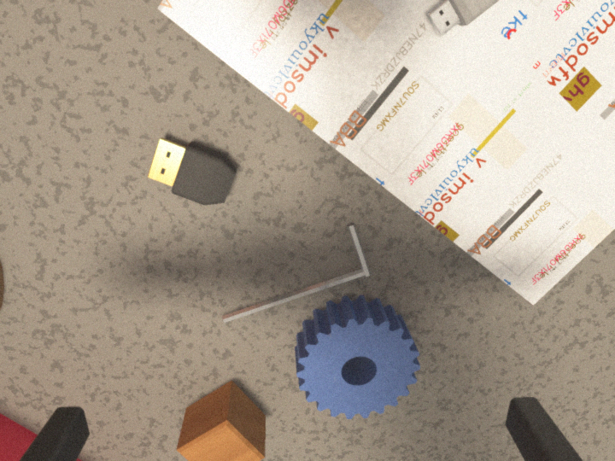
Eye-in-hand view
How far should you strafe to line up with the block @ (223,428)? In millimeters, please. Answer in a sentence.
The lateral shift required before the jaws line up with the block @ (223,428) is 29 millimeters left.
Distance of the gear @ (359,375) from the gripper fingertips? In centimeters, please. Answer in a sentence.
The straight-line distance between the gripper tips and the gear @ (359,375) is 8.1 centimeters.
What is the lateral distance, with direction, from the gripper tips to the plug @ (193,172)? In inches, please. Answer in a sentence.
Seen from the wrist camera, the plug @ (193,172) is offset from the fingertips by 1.4 inches left.
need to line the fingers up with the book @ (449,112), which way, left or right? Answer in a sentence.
To grasp the book @ (449,112), the jaws have to slide right.
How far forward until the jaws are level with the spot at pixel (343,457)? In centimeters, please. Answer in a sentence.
The forward distance from the fingertips along the tool axis to the spot at pixel (343,457) is 7.5 centimeters.
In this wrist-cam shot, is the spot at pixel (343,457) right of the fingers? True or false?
true
